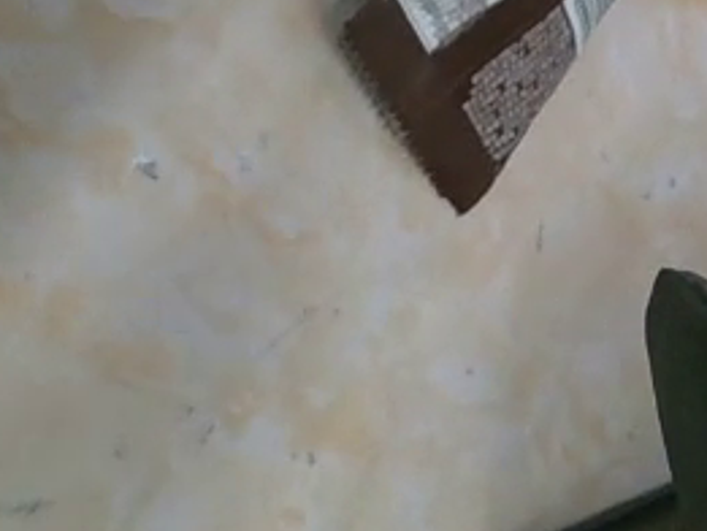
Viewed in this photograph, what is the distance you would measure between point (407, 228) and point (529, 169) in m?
0.044

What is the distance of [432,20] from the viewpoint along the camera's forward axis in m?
0.255

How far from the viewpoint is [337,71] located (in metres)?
0.257

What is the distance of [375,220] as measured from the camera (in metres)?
0.268

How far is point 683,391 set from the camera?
0.139 m

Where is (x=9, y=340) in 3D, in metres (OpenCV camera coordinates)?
(-0.063, 0.013, 0.216)

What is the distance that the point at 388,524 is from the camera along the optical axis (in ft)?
0.911

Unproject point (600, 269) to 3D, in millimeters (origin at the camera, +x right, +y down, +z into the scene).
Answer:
(66, 0, 318)

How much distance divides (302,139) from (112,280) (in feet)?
0.174

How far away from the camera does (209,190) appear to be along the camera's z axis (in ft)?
0.785

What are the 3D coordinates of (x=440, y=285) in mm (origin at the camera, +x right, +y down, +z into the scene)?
(20, 4, 281)

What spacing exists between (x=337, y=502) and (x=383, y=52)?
100mm

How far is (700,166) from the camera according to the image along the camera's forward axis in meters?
0.343

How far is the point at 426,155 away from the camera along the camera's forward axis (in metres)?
0.269

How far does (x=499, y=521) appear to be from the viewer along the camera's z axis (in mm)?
301

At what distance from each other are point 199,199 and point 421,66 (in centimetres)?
6.0
